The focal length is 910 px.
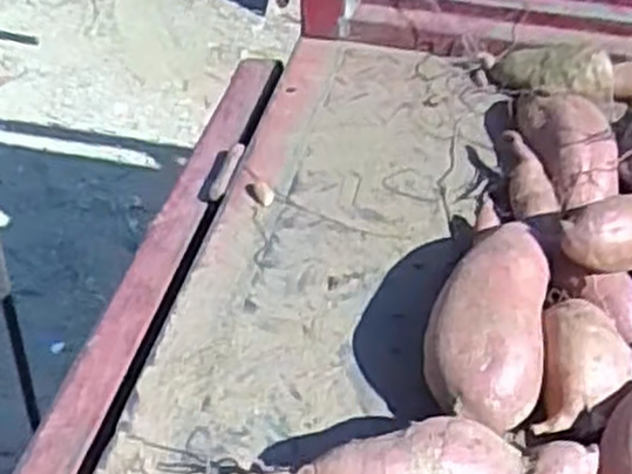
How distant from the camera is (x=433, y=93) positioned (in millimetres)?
775

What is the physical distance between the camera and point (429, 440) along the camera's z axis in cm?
47.3

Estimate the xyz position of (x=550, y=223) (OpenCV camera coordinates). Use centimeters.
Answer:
(16.5, -0.9, 63.8)

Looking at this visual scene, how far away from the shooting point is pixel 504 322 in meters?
0.513

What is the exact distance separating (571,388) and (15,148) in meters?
1.617

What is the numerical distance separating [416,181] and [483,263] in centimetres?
16.4

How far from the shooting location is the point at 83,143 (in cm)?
189.5

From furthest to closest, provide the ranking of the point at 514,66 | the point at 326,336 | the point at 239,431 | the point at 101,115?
the point at 101,115 → the point at 514,66 → the point at 326,336 → the point at 239,431

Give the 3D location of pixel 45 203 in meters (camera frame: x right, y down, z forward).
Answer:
(-0.541, -0.067, 1.831)

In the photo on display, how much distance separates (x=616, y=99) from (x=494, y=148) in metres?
0.122

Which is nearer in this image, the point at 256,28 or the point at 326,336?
the point at 326,336

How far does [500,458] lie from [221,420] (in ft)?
0.557

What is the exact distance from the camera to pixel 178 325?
60.9cm

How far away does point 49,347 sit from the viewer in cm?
148.9

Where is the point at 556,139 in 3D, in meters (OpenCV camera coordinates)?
(0.180, -0.073, 0.678)

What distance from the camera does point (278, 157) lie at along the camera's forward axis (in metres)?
0.727

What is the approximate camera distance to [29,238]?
5.441 feet

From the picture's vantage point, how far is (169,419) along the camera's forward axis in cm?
55.3

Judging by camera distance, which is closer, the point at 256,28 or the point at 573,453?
the point at 573,453

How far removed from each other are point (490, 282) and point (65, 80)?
5.825 ft

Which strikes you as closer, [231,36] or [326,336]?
[326,336]

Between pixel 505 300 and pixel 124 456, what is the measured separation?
0.241 meters

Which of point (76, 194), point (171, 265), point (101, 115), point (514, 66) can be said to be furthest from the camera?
point (101, 115)
